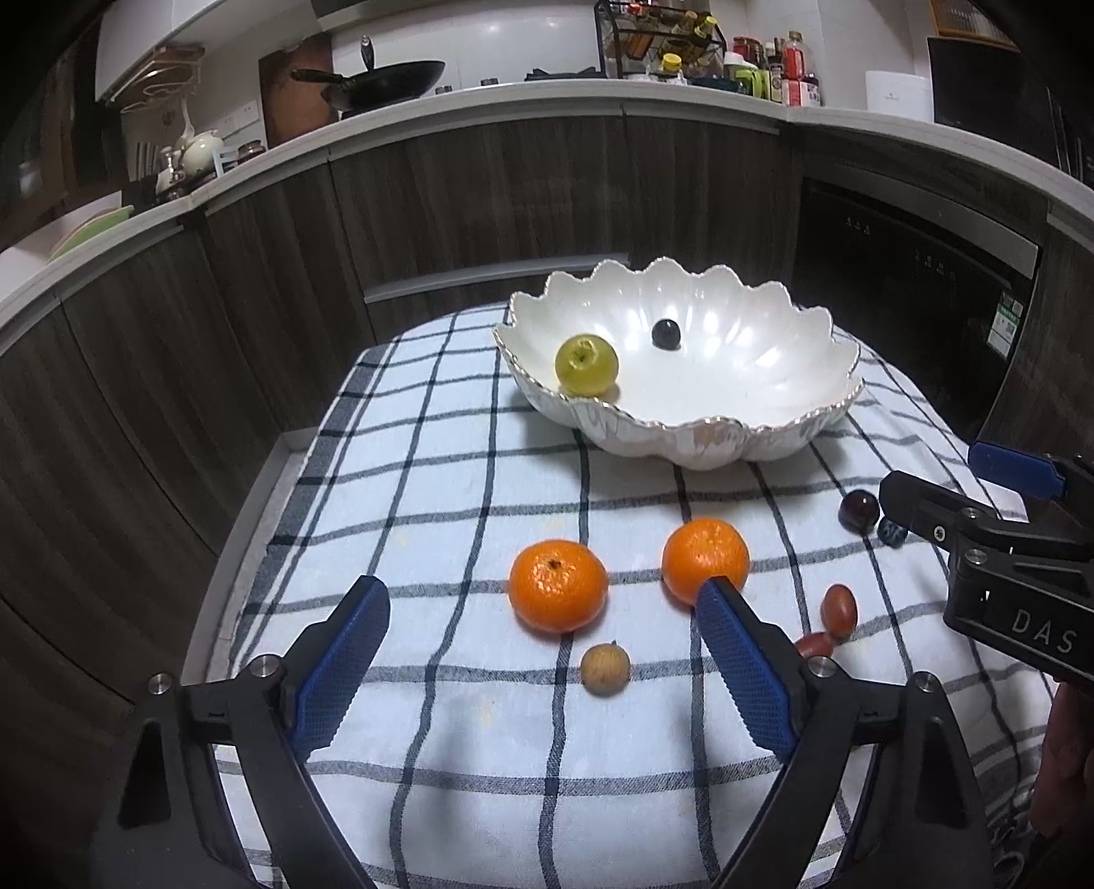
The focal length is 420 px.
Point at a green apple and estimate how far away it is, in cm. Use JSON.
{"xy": [586, 364], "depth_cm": 29.6}
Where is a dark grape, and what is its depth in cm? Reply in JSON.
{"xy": [665, 334], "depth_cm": 36.3}
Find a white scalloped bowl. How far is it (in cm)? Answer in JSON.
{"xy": [691, 438], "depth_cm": 20.7}
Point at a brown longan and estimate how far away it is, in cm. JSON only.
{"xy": [606, 669], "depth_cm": 15.9}
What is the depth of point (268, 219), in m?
0.653
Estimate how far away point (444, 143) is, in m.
0.619
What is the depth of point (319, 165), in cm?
59.9
